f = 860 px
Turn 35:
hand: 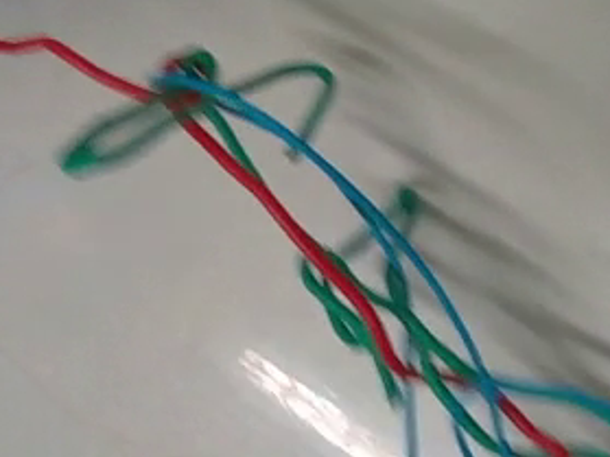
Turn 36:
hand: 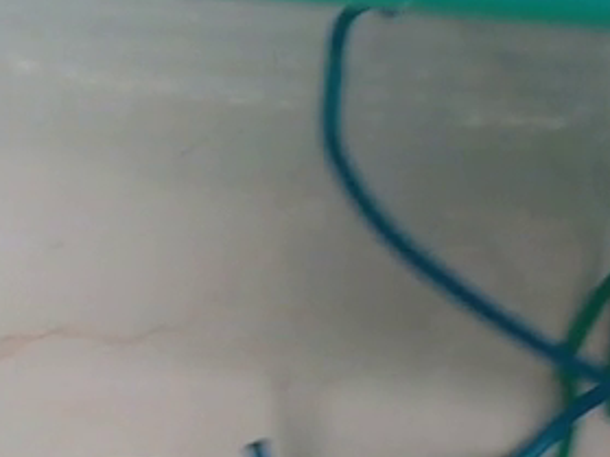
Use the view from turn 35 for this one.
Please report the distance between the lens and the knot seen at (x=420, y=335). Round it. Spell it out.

Twenty-one centimetres.

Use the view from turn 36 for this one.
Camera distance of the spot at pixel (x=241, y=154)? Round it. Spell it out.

Sixteen centimetres.

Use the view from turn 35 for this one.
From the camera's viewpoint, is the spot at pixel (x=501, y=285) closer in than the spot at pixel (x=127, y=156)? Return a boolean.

True

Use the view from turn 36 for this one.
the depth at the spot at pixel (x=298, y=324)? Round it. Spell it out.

Sixteen centimetres.

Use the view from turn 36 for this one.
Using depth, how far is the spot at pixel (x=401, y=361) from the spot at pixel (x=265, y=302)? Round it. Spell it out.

Three centimetres.

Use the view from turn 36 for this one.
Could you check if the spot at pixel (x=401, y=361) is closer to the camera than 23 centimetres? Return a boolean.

True

